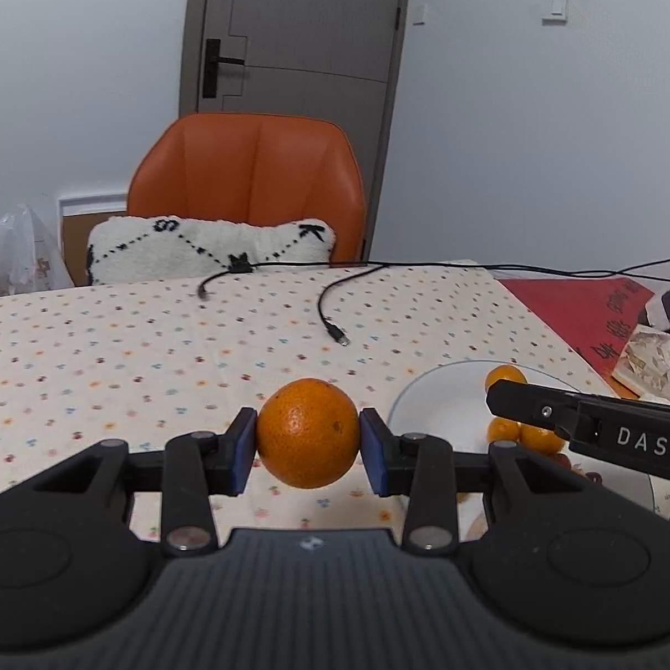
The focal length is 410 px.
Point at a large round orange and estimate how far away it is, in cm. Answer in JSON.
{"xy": [306, 428], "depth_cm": 13.2}
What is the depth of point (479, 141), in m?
1.147
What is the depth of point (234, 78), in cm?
135.5
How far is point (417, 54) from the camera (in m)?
1.358
